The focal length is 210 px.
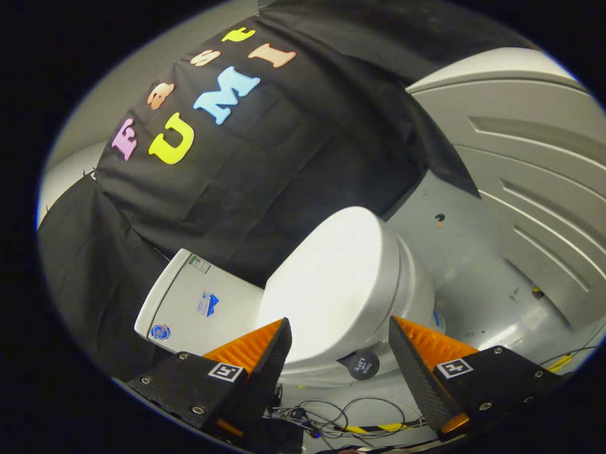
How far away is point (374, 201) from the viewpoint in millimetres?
1089

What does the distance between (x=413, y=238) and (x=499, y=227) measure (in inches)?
17.60

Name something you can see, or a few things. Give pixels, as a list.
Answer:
- grey ribbed panel [545, 189]
- small round dark cap [363, 364]

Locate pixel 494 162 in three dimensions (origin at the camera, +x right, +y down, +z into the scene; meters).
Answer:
(0.230, -0.099, 0.161)

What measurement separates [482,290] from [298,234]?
938 millimetres

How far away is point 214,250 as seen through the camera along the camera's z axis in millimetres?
1146

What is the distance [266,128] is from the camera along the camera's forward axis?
3.158 ft

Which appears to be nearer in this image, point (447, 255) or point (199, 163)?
point (447, 255)

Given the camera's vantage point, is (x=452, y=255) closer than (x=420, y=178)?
Yes

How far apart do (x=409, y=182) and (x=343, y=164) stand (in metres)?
0.413

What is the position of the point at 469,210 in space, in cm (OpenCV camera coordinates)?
(59.7, -8.0, 57.3)

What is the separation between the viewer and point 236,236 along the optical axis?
3.751ft

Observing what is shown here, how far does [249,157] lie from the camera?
3.324 feet

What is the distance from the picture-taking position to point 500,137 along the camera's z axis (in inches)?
4.36

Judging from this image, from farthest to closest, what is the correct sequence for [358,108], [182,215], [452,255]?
1. [182,215]
2. [358,108]
3. [452,255]

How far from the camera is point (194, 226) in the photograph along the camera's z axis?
1.104 meters

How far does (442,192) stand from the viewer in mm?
746

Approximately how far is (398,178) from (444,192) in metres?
0.355
